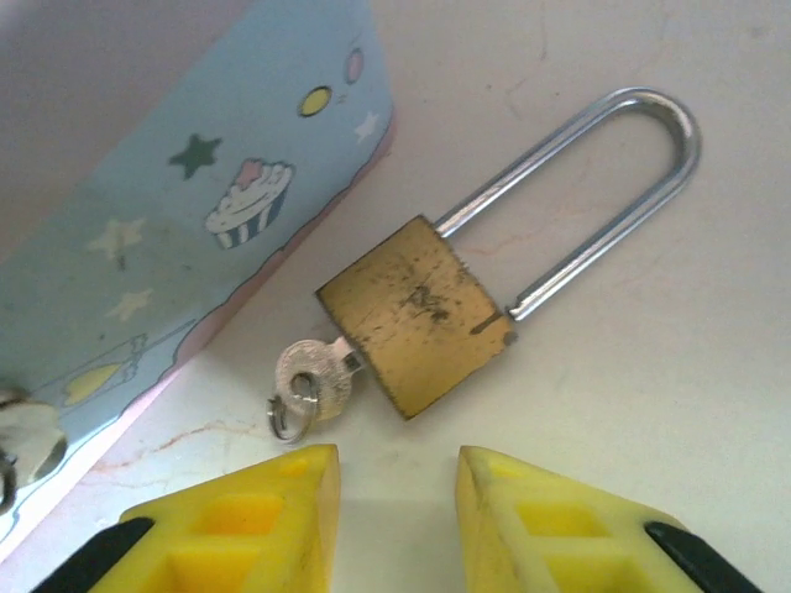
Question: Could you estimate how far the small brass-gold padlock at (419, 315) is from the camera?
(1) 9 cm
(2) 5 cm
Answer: 1

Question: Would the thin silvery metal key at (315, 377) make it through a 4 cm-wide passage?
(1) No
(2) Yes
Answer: 2

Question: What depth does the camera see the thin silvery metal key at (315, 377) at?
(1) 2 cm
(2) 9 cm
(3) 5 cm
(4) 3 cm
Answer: 2

